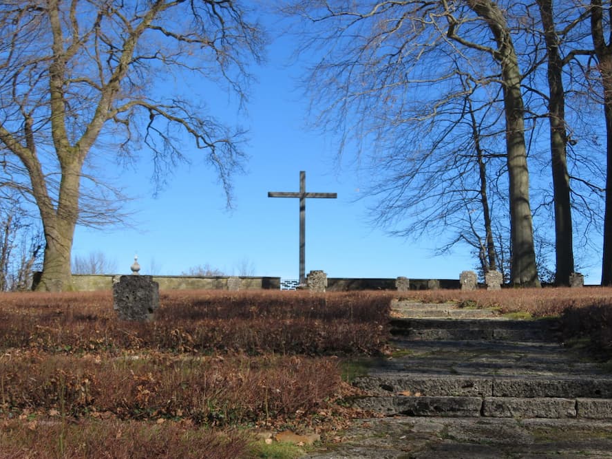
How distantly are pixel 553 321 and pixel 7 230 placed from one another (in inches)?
1080

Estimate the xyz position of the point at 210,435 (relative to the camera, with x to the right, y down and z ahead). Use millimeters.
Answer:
(-675, 1453, 4260)

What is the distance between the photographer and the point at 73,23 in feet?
64.1

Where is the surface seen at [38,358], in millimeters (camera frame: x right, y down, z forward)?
(-3104, 1505, 7060)

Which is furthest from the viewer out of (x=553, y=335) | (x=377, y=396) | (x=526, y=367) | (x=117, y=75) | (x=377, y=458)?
(x=117, y=75)

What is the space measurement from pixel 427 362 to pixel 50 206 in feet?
31.1

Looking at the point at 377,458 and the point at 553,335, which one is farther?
the point at 553,335

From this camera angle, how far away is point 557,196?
20409 mm

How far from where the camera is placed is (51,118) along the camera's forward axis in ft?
38.4

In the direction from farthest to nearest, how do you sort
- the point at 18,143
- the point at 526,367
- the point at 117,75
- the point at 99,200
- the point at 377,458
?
1. the point at 117,75
2. the point at 99,200
3. the point at 18,143
4. the point at 526,367
5. the point at 377,458

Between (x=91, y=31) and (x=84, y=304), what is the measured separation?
8289 mm

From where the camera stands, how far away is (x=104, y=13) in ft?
64.7

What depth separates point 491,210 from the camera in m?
25.5

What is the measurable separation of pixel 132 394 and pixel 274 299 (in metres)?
8.35

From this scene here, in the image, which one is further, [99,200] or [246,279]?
[246,279]

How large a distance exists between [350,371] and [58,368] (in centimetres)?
307

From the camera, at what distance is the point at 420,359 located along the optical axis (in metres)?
7.91

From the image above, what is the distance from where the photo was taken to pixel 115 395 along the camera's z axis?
5375 millimetres

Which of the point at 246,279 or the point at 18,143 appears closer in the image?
the point at 18,143

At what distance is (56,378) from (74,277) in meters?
23.8

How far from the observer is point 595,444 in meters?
4.94

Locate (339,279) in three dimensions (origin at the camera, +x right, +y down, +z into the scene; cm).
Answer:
(141, 207, 2512)

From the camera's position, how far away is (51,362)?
6.42 metres
